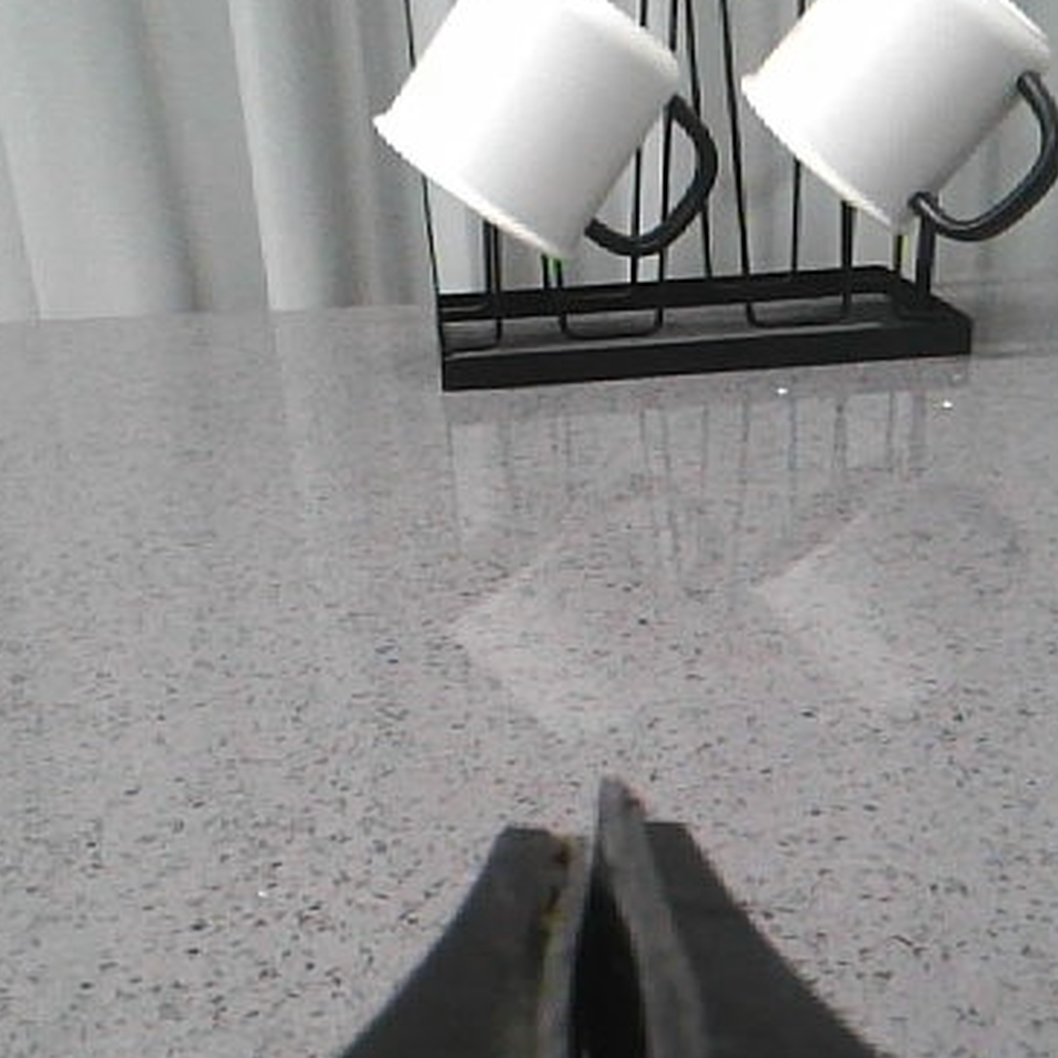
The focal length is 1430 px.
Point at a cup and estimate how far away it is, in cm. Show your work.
Pixel: (536, 94)
Opposite edges: (491, 223), (636, 23)
Apparent span = sqrt((636 - 491)^2 + (223 - 23)^2) = 247 px
Physical span: about 8.7 cm
Distance = focal length * physical span / apparent span = 1430 * 8.7 / 247 = 50.4 cm
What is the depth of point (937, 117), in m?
0.54
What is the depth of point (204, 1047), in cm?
23.3
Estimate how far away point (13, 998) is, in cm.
24.6
